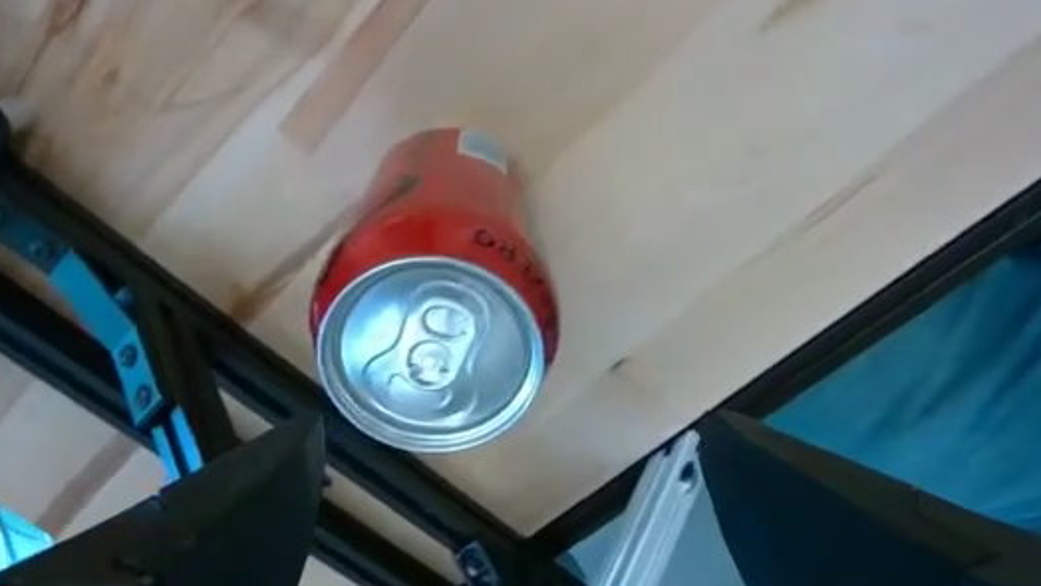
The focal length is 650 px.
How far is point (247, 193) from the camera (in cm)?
25.9
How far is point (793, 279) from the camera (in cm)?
27.2
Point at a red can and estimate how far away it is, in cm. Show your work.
Location: (436, 348)
Opposite edges: (341, 237), (552, 353)
Apparent size = √((552 - 341)² + (353 - 237)²) = 241 px
Actual size ≈ 5.8 cm
Distance = focal length · actual size / apparent size = 650 · 5.8 / 241 = 15.6 cm
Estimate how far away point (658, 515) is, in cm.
30.1
